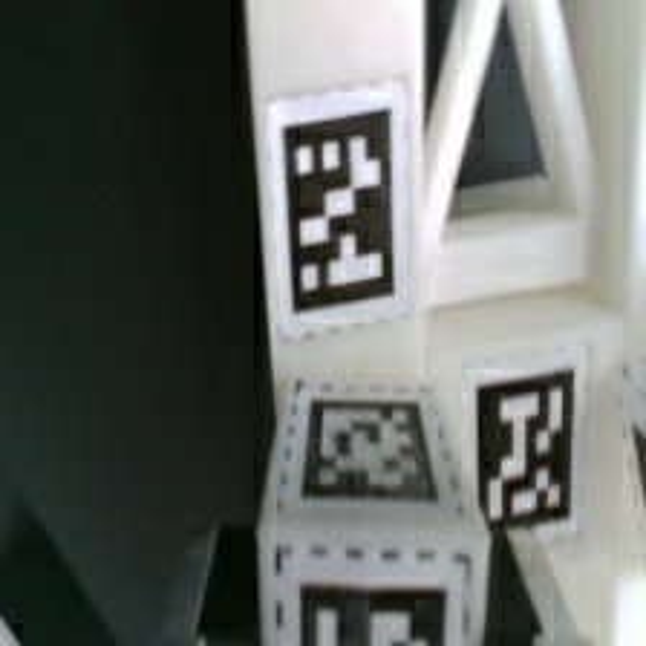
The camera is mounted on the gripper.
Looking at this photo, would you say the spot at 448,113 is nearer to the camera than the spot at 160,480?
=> Yes
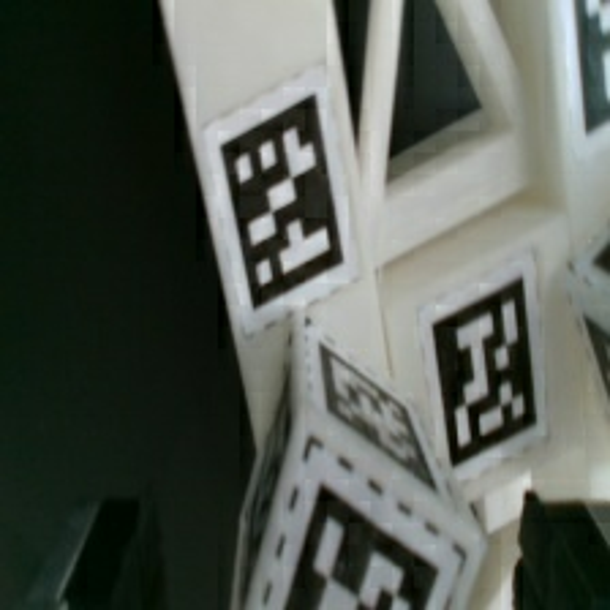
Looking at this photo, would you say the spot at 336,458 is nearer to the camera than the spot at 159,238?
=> Yes
